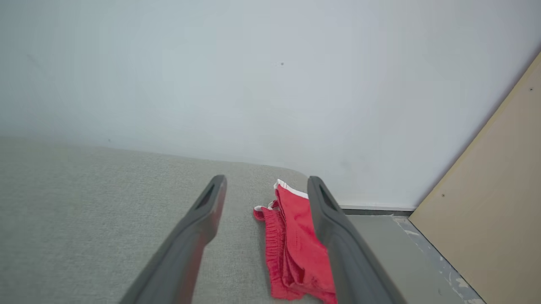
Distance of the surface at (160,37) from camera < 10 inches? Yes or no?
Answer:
no
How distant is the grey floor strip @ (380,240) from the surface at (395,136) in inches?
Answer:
~18 inches
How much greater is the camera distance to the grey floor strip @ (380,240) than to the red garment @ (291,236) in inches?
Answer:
by 25 inches
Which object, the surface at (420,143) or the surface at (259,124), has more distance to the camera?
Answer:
My answer is the surface at (420,143).
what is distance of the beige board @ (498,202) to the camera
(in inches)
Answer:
28 inches.
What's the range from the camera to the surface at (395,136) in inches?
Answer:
29 inches, roughly.
